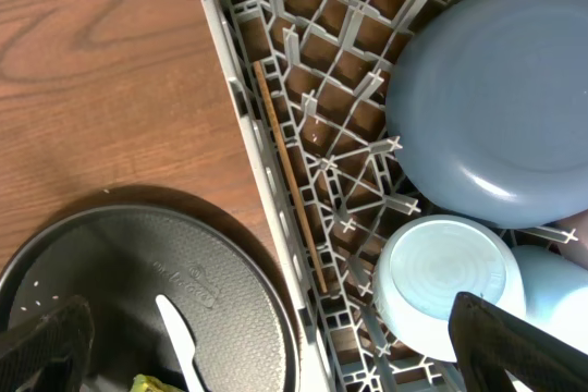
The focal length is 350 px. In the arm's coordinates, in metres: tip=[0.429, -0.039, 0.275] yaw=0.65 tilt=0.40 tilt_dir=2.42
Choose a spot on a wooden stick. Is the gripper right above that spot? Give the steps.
Wooden stick: pixel (293, 186)
Where the gripper would land: (292, 224)
Error right in the image: about 0.000 m
Error up in the image: about 0.033 m
Image right, in the arm's axes = (cos(yaw), sin(yaw)) = (cos(0.65), sin(0.65)) = (0.796, 0.605)
Image up, in the arm's axes = (-sin(yaw), cos(yaw)) = (-0.605, 0.796)
Move = error right * image right + error up * image up = 0.000 * (0.796, 0.605) + 0.033 * (-0.605, 0.796) = (-0.020, 0.026) m
Target = tip + move = (0.429, -0.039) + (-0.020, 0.026) = (0.409, -0.013) m
Distance to move = sqrt((-0.020)^2 + 0.026^2) = 0.033 m
Lined up (within 0.02 m)? 0.033 >= 0.02, so no
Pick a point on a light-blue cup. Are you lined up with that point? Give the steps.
Light-blue cup: pixel (578, 310)
Where the gripper would land: (292, 224)
Error right in the image: about 0.211 m
Error up in the image: about -0.056 m
Image right, in the arm's axes = (cos(yaw), sin(yaw)) = (cos(0.65), sin(0.65)) = (0.796, 0.605)
Image up, in the arm's axes = (-sin(yaw), cos(yaw)) = (-0.605, 0.796)
Move = error right * image right + error up * image up = 0.211 * (0.796, 0.605) + (-0.056) * (-0.605, 0.796) = (0.202, 0.083) m
Target = tip + move = (0.429, -0.039) + (0.202, 0.083) = (0.631, 0.044) m
Distance to move = sqrt(0.202^2 + 0.083^2) = 0.218 m
Lined up (within 0.02 m)? 0.218 >= 0.02, so no
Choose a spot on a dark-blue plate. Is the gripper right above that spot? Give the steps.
Dark-blue plate: pixel (514, 98)
Where the gripper would land: (292, 224)
Error right in the image: about 0.160 m
Error up in the image: about 0.098 m
Image right, in the arm's axes = (cos(yaw), sin(yaw)) = (cos(0.65), sin(0.65)) = (0.796, 0.605)
Image up, in the arm's axes = (-sin(yaw), cos(yaw)) = (-0.605, 0.796)
Move = error right * image right + error up * image up = 0.160 * (0.796, 0.605) + 0.098 * (-0.605, 0.796) = (0.068, 0.175) m
Target = tip + move = (0.429, -0.039) + (0.068, 0.175) = (0.497, 0.136) m
Distance to move = sqrt(0.068^2 + 0.175^2) = 0.188 m
Lined up (within 0.02 m)? 0.188 >= 0.02, so no
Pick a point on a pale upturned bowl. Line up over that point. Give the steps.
Pale upturned bowl: pixel (448, 277)
Where the gripper would land: (292, 224)
Error right in the image: about 0.120 m
Error up in the image: about -0.035 m
Image right, in the arm's axes = (cos(yaw), sin(yaw)) = (cos(0.65), sin(0.65)) = (0.796, 0.605)
Image up, in the arm's axes = (-sin(yaw), cos(yaw)) = (-0.605, 0.796)
Move = error right * image right + error up * image up = 0.120 * (0.796, 0.605) + (-0.035) * (-0.605, 0.796) = (0.117, 0.045) m
Target = tip + move = (0.429, -0.039) + (0.117, 0.045) = (0.546, 0.006) m
Distance to move = sqrt(0.117^2 + 0.045^2) = 0.125 m
Lined up to begin with (within 0.02 m)? 0.125 >= 0.02, so no
